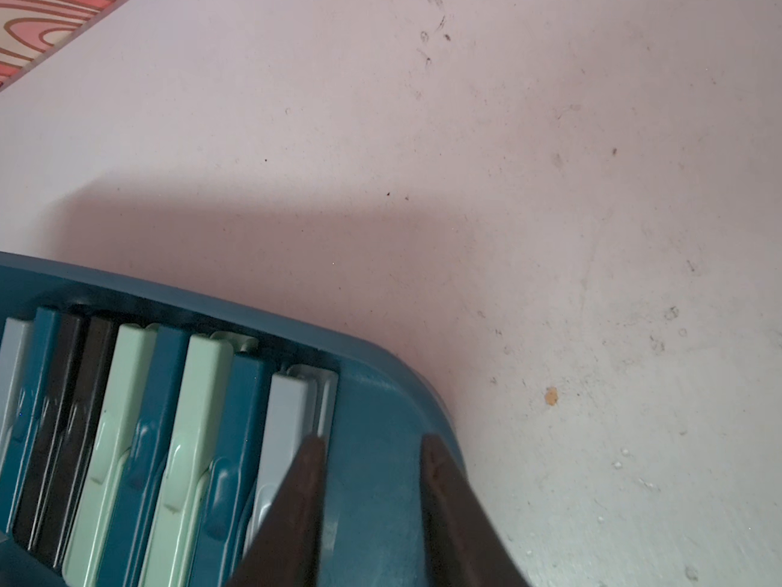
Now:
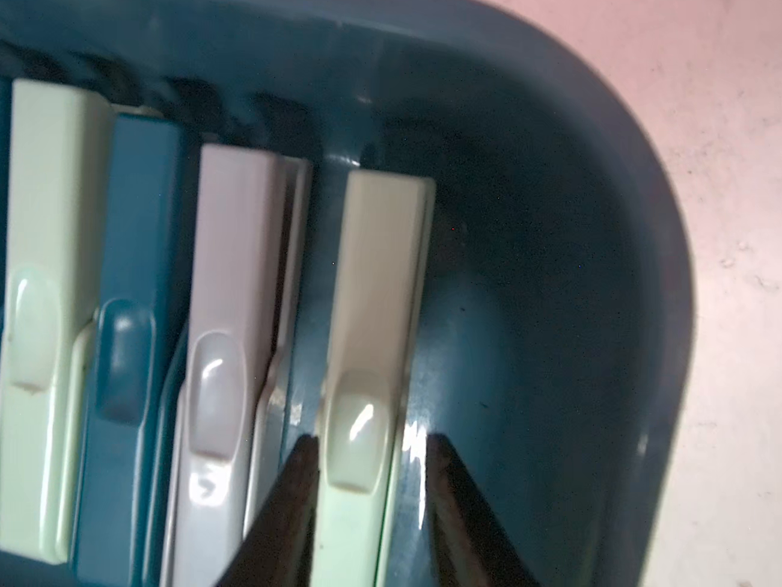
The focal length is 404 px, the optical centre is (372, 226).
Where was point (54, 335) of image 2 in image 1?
[189, 477]
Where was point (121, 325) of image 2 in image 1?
[222, 474]
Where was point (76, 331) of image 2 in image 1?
[199, 476]
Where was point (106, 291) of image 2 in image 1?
[218, 453]
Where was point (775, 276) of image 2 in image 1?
[654, 480]
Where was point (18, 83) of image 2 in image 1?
[193, 337]
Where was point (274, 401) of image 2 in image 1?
hidden
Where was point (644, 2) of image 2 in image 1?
[532, 283]
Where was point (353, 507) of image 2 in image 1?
out of view
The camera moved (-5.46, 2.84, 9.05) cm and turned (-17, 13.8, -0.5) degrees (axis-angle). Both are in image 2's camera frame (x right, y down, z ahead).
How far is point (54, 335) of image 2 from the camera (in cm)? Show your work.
Same point in image 1: (189, 477)
Lens distortion: small, but non-square pixels can throw off triangulation
Depth ~ 12.1 cm
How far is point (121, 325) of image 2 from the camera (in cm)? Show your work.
Same point in image 1: (222, 474)
Lens distortion: small, but non-square pixels can throw off triangulation
Depth ~ 11.9 cm
